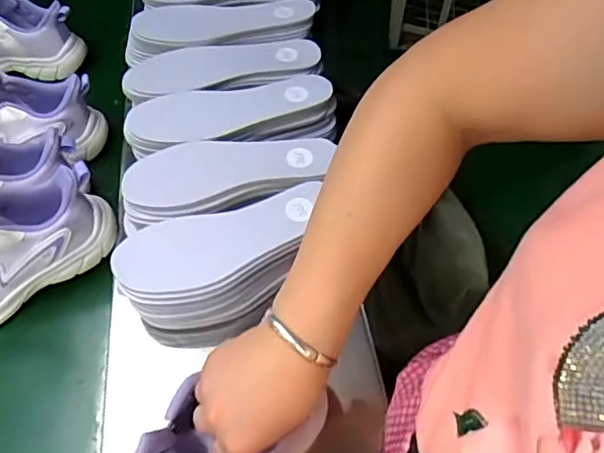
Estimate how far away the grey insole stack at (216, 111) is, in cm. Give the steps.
Opposite edges: (123, 130), (335, 99)
True size ≈ 24.7 cm
Size in the image = √((335 - 123)² + (130 - 99)²) = 214 px
Focal length ≈ 550 px
Distance = focal length × true size / size in the image = 550 × 24.7 / 214 = 63.5 cm
